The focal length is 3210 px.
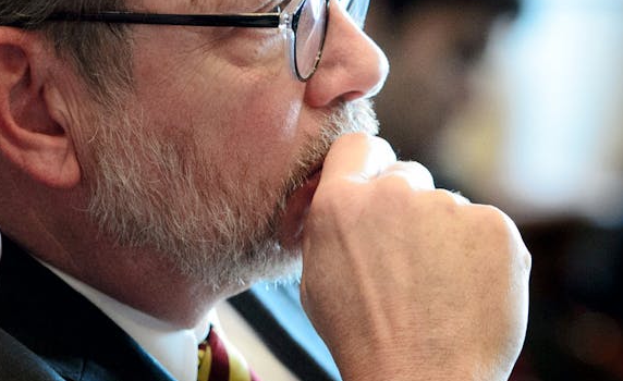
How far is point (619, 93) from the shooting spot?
11.8 m

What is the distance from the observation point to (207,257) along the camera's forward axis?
294 centimetres

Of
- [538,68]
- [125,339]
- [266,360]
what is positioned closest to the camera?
[125,339]

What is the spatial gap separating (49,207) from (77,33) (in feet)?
0.61

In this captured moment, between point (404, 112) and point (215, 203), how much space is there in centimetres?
269

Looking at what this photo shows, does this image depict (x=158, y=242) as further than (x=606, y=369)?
No

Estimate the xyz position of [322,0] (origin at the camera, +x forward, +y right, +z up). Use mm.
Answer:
(3029, 11, 179)

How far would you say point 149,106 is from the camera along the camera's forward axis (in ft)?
9.72

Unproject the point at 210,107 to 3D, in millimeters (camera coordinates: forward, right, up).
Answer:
(2971, -93, 77)

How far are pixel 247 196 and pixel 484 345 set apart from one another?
1.16ft

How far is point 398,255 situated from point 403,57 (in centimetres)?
279

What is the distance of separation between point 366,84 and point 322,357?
54cm

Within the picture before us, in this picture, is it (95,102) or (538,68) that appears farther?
(538,68)

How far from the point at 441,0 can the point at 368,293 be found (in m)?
2.77

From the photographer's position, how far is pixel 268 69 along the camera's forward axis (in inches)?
117

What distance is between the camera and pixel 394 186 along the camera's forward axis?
2834 millimetres

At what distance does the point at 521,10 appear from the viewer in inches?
221

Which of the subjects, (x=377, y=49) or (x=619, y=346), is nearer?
(x=377, y=49)

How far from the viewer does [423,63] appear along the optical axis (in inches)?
218

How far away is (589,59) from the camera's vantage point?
11.5m

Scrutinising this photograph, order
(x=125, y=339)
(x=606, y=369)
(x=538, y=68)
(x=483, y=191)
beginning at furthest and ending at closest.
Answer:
(x=538, y=68), (x=483, y=191), (x=606, y=369), (x=125, y=339)

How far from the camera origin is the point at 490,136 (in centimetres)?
1018

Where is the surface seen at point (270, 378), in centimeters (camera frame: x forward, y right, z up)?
(354, -5, -21)
